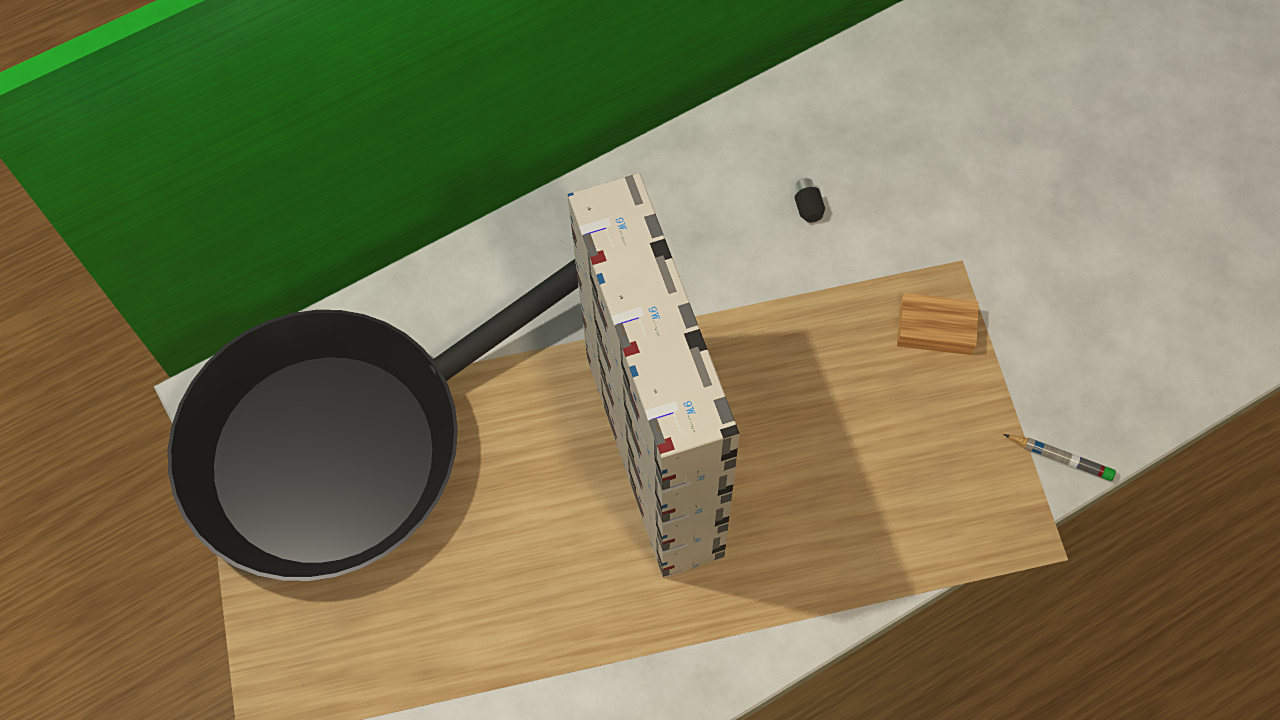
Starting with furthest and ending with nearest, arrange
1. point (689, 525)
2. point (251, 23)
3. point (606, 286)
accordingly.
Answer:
point (251, 23) > point (689, 525) > point (606, 286)

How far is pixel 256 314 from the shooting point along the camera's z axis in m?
1.607

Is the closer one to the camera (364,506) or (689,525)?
(689,525)

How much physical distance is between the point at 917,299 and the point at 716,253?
0.605ft

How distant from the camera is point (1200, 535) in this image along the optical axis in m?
2.093

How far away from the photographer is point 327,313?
1.280 meters

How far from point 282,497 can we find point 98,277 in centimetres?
32.2

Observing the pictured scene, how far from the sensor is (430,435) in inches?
50.24

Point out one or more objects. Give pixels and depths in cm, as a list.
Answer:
- pan (325, 437): 127.7 cm
- pen (1064, 457): 125.2 cm

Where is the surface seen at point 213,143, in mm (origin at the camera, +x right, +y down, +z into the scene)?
(-382, -194, 1334)

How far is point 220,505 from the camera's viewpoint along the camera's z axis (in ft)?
4.110

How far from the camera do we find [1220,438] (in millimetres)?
2151

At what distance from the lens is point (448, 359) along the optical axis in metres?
1.258

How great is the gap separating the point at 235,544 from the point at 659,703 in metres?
0.370

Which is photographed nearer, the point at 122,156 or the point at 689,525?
the point at 689,525

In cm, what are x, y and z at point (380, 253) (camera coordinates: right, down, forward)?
(-28.6, -11.7, 164.0)

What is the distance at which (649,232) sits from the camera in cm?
103.1

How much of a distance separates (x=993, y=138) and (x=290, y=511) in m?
0.722
